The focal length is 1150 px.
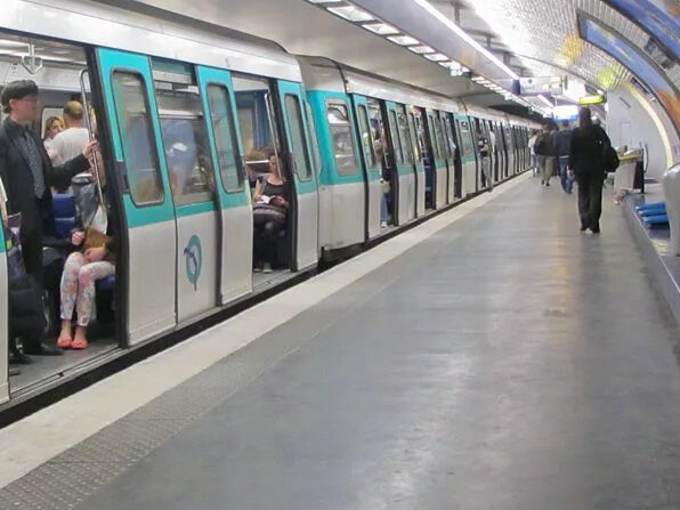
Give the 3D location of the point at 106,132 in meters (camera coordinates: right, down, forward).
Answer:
(-1.42, -0.74, 6.95)

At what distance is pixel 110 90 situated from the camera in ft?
23.0

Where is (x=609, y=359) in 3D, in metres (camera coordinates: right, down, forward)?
(1.60, 0.62, 6.97)

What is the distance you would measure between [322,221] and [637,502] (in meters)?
8.53

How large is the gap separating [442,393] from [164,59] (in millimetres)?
3296

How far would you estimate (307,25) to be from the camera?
16940mm

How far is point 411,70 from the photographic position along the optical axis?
26.7 meters

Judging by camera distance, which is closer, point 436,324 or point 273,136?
point 436,324

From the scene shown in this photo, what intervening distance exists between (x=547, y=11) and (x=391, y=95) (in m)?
2.59

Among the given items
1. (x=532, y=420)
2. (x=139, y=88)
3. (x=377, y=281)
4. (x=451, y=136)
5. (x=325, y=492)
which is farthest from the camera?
(x=451, y=136)

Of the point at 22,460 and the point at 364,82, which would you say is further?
the point at 364,82

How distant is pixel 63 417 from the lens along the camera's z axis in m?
5.90

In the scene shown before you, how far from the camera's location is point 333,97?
13.7 meters

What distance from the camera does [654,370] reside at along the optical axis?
664 cm

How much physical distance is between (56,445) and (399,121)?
12.9 meters

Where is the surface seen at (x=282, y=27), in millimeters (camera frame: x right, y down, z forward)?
(-886, -3486, 17501)

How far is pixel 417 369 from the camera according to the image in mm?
6835

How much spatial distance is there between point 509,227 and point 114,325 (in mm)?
10374

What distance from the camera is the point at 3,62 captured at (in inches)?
400

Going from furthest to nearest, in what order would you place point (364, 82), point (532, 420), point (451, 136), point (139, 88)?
point (451, 136)
point (364, 82)
point (139, 88)
point (532, 420)

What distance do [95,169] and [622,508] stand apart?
4.25 meters

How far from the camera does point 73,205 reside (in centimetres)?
850

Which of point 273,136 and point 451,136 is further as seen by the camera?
point 451,136
